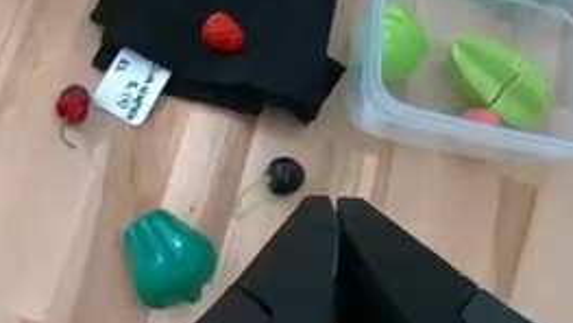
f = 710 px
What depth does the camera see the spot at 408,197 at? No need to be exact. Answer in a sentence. Relative to the camera, the spot at 408,197 sits at a depth of 492 mm.
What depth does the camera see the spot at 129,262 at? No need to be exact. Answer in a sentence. Relative to the camera, the spot at 129,262 sits at a depth of 408 mm.
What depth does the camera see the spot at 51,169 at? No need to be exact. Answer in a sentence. Relative to the camera, the spot at 51,169 sits at a depth of 428 mm.
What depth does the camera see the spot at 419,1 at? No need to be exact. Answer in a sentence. Relative to the camera, the spot at 419,1 sits at a depth of 514 mm.
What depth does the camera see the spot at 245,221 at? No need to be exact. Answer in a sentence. Relative to the camera, the spot at 245,221 sits at a depth of 455 mm.
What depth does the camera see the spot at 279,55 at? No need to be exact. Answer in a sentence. Relative to the camera, the spot at 279,55 sits at a depth of 473 mm.
